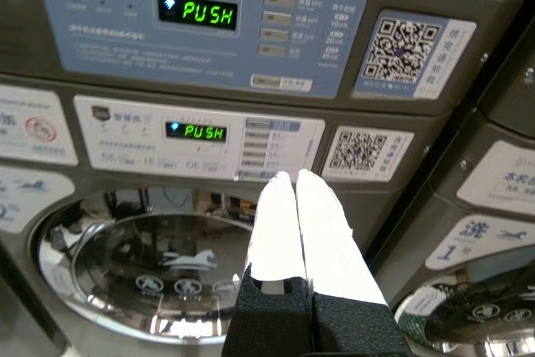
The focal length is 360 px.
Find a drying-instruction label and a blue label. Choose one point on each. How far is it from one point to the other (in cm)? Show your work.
Drying-instruction label: at (523, 180), depth ≈ 46.9 cm
Blue label: at (279, 55), depth ≈ 34.6 cm
Offset across the image ≈ 35.1 cm
Depth offset = 46.9 − 34.6 = 12.3 cm
Distance = √(offset across the image² + depth offset²) = √(35.1² + 12.3²) = 37.2 cm
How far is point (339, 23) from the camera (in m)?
0.327
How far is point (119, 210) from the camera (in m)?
0.527
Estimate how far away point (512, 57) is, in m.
0.393
